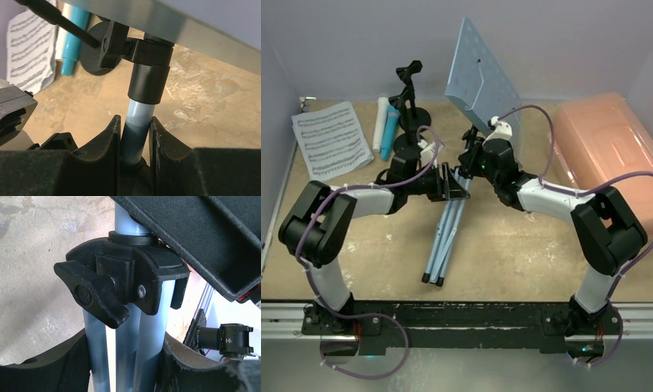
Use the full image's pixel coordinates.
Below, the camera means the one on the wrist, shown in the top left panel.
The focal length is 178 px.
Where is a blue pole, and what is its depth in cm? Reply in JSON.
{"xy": [137, 122], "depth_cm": 13.0}
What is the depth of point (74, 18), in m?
0.369
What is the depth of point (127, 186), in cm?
12.2
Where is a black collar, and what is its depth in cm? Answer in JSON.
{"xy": [150, 80], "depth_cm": 12.2}
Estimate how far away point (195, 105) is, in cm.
24.4
